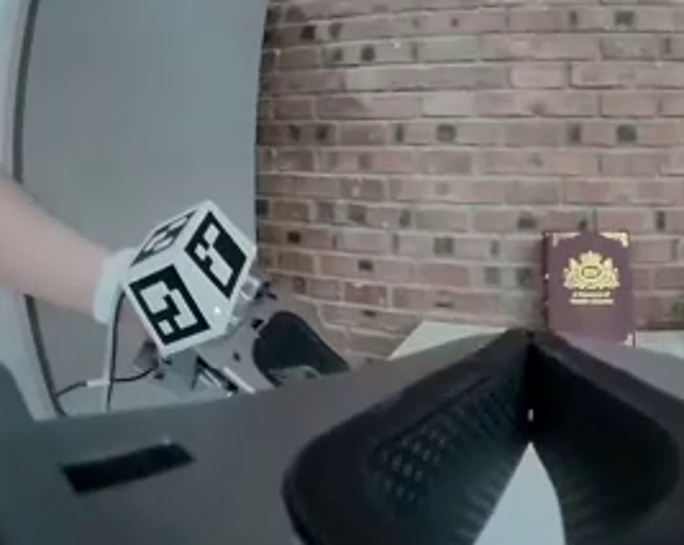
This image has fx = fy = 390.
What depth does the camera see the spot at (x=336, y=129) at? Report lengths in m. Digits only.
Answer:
0.86
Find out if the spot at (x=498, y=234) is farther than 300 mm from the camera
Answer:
Yes.
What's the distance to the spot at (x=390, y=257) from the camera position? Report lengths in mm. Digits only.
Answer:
872
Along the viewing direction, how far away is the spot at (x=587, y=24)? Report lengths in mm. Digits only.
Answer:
516
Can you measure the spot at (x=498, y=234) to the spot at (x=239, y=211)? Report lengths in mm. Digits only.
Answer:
552
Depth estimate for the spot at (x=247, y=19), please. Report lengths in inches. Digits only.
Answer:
30
